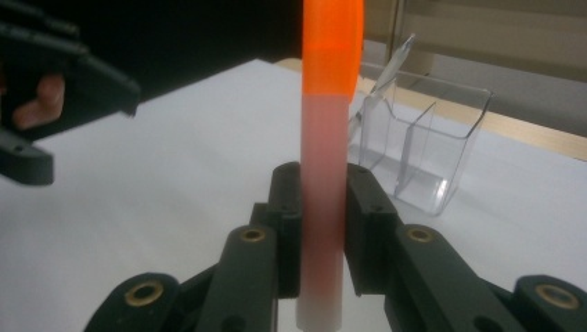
**Report the depth value at pixel (539, 174).**
~31.2 cm.

**Need depth of pixel (272, 161) from the camera.**
~35.6 cm.

**How far do you reckon pixel (539, 174) is from pixel (83, 206)?**
~47.8 cm.

**How far is pixel (548, 60) from where the picture was taken?**
~126.7 cm.

